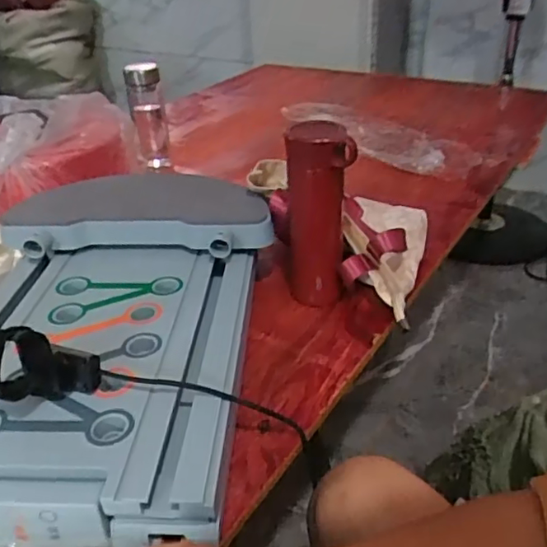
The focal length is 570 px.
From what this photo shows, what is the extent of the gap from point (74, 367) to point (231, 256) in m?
0.267

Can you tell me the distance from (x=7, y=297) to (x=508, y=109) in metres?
1.245

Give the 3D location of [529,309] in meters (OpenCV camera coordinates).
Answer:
(0.764, 0.107, 1.701)

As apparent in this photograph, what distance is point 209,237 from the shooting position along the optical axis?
701mm

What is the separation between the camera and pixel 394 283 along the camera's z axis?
0.697 meters

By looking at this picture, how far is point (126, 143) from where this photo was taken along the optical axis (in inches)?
41.31

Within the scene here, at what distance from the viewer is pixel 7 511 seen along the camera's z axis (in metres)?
0.422

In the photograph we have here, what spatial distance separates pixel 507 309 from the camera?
1715 millimetres

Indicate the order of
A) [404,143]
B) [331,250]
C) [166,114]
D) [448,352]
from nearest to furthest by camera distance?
[331,250] < [404,143] < [448,352] < [166,114]

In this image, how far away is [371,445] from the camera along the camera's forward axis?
125.8 cm

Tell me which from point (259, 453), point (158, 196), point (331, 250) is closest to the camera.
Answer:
point (259, 453)

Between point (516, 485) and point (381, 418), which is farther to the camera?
point (381, 418)

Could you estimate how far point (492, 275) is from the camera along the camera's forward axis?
1.879 metres

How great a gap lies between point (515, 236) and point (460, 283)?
0.380 metres

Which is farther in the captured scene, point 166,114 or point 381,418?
point 166,114

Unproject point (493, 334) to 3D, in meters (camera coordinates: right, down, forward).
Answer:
(0.620, 0.171, 1.608)

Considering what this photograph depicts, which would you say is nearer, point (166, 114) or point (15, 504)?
point (15, 504)

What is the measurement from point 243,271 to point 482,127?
86.2 cm

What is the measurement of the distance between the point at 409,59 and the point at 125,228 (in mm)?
1914

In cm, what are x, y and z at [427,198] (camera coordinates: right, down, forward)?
(27.1, -13.3, 100.4)

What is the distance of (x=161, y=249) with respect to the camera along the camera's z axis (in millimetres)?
735

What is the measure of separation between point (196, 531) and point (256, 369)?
0.725ft

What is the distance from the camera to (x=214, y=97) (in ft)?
6.047
